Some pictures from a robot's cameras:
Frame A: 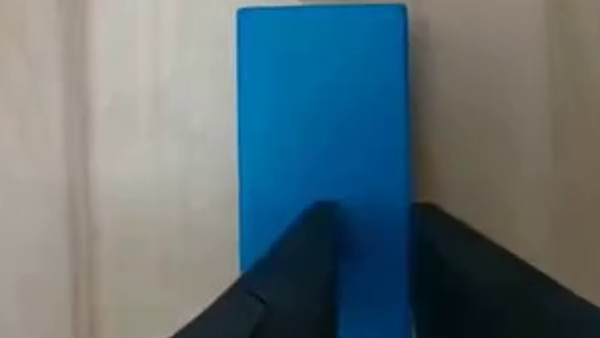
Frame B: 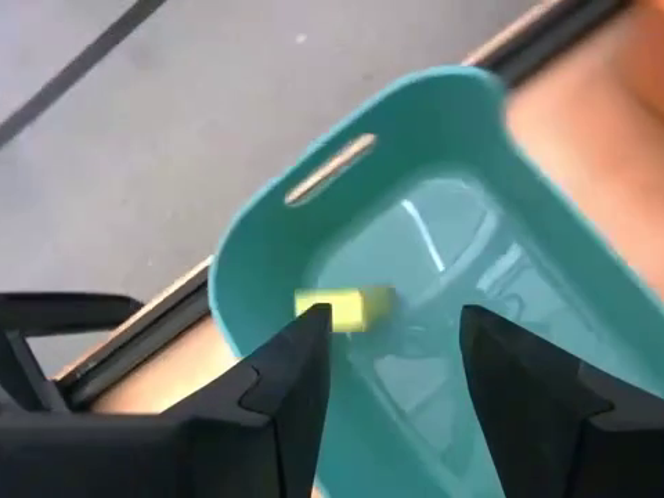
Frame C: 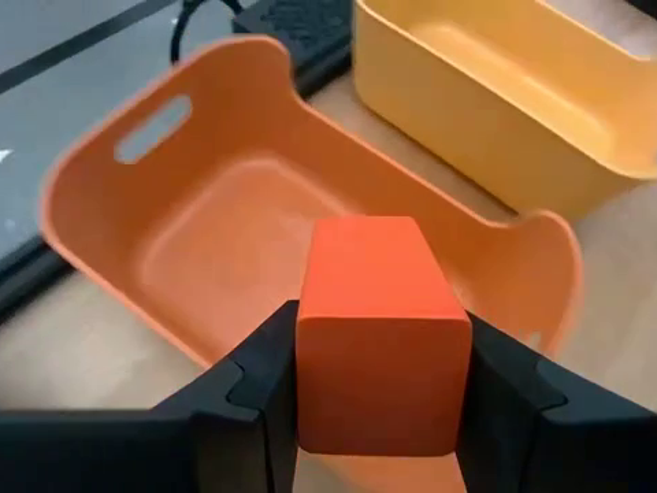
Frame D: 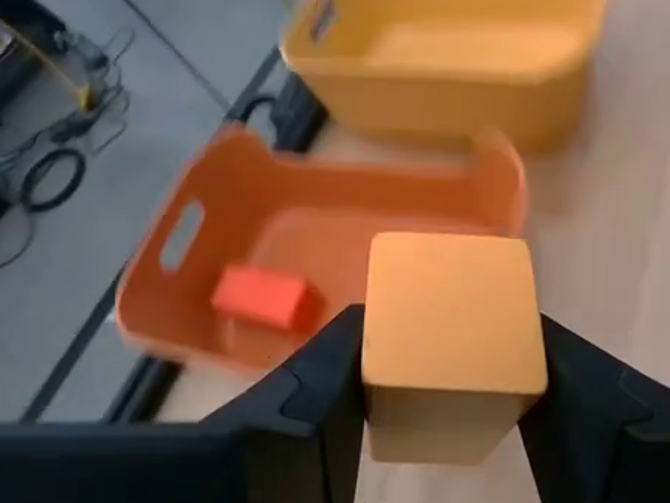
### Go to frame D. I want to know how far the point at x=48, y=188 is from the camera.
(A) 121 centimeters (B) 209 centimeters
(B) 209 centimeters

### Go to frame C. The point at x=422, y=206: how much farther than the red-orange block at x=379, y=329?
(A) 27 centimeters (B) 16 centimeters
(B) 16 centimeters

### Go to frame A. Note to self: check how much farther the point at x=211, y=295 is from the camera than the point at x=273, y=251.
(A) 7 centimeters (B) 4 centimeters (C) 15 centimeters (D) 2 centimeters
(B) 4 centimeters

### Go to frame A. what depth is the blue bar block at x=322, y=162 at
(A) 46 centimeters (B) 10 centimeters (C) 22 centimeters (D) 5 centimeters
(B) 10 centimeters

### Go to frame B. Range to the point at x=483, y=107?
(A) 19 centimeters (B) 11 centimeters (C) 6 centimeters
(A) 19 centimeters

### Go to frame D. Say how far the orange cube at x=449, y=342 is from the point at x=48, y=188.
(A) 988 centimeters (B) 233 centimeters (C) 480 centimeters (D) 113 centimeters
(B) 233 centimeters

